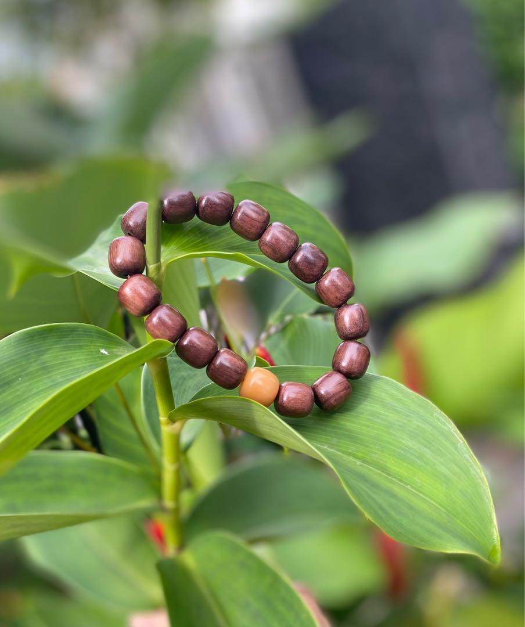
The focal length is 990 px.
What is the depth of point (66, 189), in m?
0.389
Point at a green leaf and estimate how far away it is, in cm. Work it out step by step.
Location: (381, 459)
Edge pixels: (208, 386), (494, 516)
Span in the image = √((494 − 208)² + (516 − 386)²) = 314 px
Physical span ≈ 8.8 cm
Distance from the camera = focal length × physical span / span in the image = 990 × 8.8 / 314 = 27.7 cm
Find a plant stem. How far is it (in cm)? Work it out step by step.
Location: (165, 399)
Edge pixels: (150, 203), (173, 554)
Span in the image = √((173 − 150)² + (554 − 203)²) = 352 px
Physical span ≈ 10.9 cm
Distance from the camera = focal length × physical span / span in the image = 990 × 10.9 / 352 = 30.7 cm
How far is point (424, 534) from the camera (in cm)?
27.0
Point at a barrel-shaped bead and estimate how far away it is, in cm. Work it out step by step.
Location: (139, 295)
Edge pixels: (120, 286), (158, 304)
Span in the image = √((158 − 120)² + (304 − 286)²) = 42 px
Physical span ≈ 1.2 cm
Distance from the camera = focal length × physical span / span in the image = 990 × 1.2 / 42 = 28.3 cm
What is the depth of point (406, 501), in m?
0.274
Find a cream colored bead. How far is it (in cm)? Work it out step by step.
Location: (259, 386)
Edge pixels: (243, 378), (276, 393)
Span in the image = √((276 − 243)² + (393 − 378)²) = 36 px
Physical span ≈ 1.0 cm
Distance from the camera = focal length × physical span / span in the image = 990 × 1.0 / 36 = 27.5 cm
